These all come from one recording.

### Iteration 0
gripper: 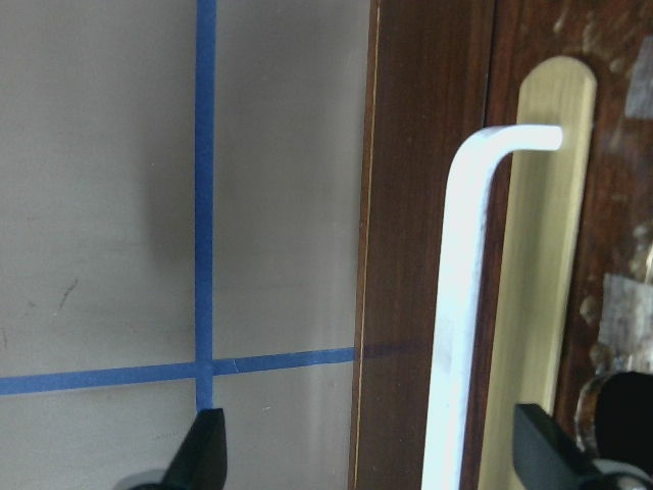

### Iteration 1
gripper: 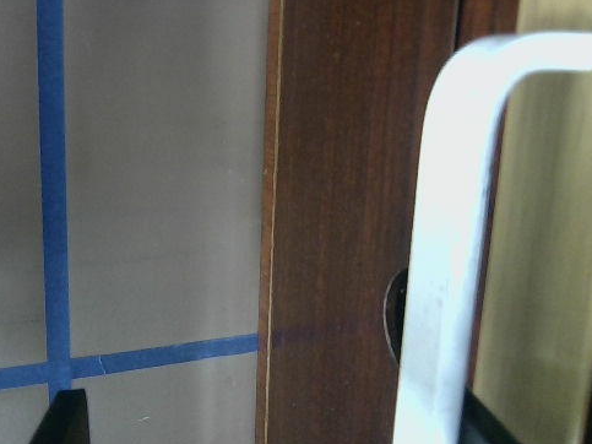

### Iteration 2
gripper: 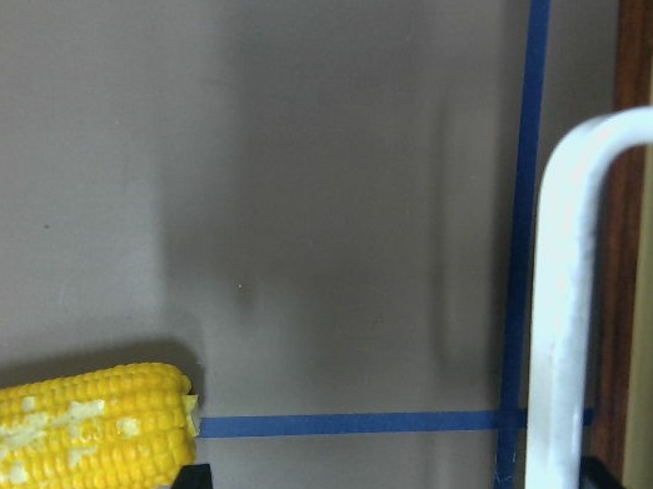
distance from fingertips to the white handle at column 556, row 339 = 61 mm
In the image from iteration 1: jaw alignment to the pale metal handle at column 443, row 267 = right 37 mm, up 46 mm
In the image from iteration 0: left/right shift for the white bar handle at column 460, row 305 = right 29 mm
